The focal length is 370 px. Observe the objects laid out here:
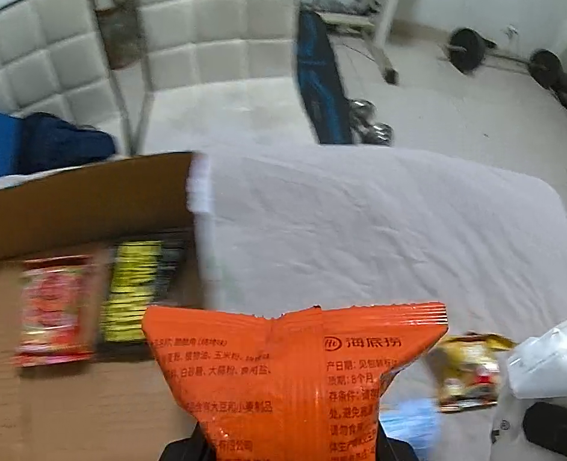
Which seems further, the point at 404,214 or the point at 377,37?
the point at 377,37

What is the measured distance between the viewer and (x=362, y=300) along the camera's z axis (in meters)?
0.347

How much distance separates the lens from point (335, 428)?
0.238 feet

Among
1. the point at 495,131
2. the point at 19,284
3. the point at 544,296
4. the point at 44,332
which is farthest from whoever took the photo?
the point at 495,131

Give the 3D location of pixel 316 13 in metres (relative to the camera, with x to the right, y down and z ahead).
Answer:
(0.163, -1.143, 1.677)

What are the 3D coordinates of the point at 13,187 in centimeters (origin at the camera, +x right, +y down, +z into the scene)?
(-22.6, -5.0, 25.2)

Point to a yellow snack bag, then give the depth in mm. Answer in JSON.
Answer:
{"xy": [467, 370], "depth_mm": 291}

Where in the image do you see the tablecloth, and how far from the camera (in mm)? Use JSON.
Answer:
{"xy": [374, 217], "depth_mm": 393}

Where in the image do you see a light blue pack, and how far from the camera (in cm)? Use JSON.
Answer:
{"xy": [407, 422], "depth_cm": 26.3}

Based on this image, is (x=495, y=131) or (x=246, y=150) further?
(x=495, y=131)

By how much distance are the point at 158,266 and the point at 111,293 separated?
0.051m

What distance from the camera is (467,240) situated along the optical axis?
39.2cm

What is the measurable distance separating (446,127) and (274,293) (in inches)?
61.85

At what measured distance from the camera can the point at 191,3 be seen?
0.750 metres

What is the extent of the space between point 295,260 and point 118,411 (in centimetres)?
21.9

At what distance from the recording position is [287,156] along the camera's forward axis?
0.429 metres

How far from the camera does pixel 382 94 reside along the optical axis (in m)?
1.649

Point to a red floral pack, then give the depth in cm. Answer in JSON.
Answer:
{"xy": [55, 310], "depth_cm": 28.6}

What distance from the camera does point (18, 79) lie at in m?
0.663

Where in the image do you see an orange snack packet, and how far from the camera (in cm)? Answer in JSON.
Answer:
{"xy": [293, 404], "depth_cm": 7.4}

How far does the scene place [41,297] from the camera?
28.8cm

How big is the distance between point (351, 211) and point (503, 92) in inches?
84.15
